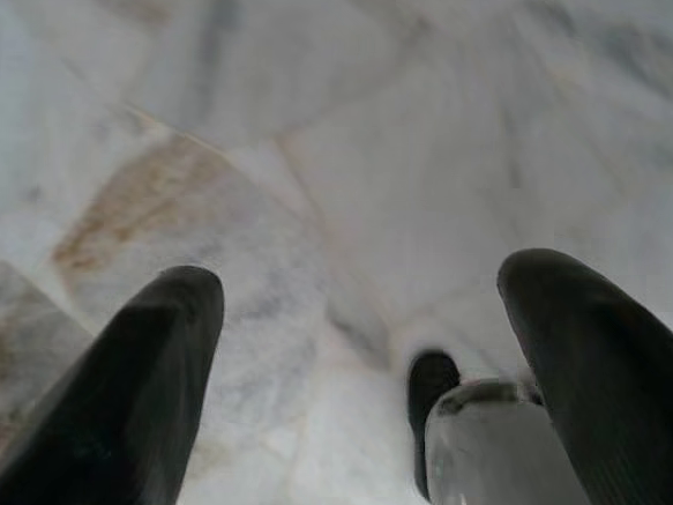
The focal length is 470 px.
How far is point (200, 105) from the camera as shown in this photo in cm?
69.4

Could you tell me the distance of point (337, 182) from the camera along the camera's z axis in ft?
2.189

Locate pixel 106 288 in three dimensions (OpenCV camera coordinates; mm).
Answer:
(-331, 52, 671)

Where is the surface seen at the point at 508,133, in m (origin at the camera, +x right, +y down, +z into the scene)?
(0.243, -0.168, 0.662)

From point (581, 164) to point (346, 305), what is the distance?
0.383 meters

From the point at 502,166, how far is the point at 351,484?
0.486 m

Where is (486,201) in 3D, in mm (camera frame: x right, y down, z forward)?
(210, -71, 653)

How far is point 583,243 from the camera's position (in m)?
0.643

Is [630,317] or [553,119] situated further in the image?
[553,119]

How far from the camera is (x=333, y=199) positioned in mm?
665

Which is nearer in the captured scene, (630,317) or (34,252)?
(630,317)

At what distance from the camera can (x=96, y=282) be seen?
0.674 m

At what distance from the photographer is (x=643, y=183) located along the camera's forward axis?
648 millimetres

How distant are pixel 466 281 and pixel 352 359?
0.191 m

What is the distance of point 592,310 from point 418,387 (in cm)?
58.4

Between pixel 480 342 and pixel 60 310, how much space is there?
23.56 inches

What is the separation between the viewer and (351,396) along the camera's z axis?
64.0 centimetres

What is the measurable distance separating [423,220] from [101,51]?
0.598 metres

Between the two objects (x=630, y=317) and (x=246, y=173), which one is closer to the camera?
(x=630, y=317)

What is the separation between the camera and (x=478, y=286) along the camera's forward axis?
643mm

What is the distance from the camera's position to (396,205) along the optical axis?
660 mm
